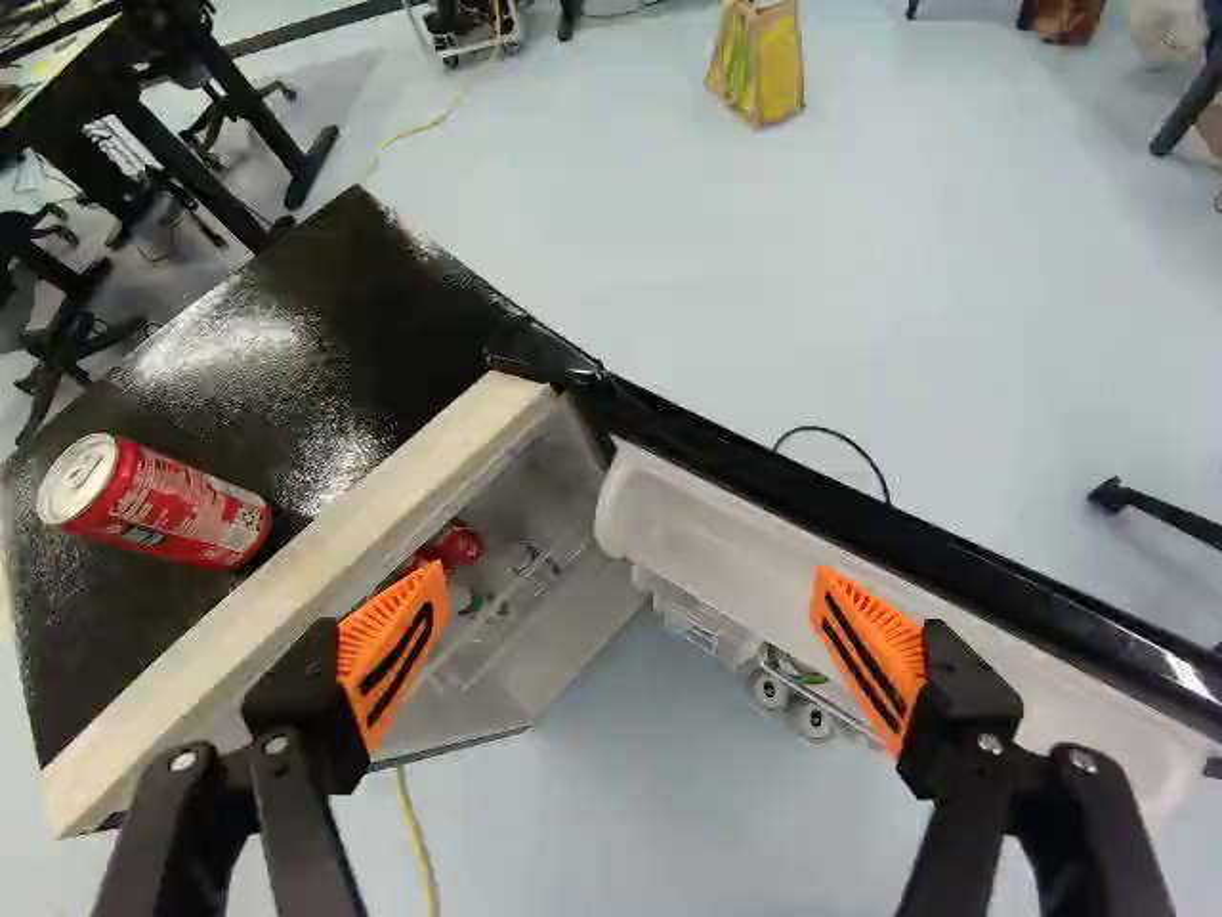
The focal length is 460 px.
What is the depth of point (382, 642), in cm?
13.4
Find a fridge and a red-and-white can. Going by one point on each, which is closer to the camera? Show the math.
Fridge: pixel (478, 432), depth ≈ 33.5 cm
Red-and-white can: pixel (180, 509), depth ≈ 27.3 cm
Comparison: 27.3 < 33.5
Closer to the camera: red-and-white can
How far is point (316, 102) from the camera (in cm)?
245.7
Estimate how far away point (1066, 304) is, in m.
1.193
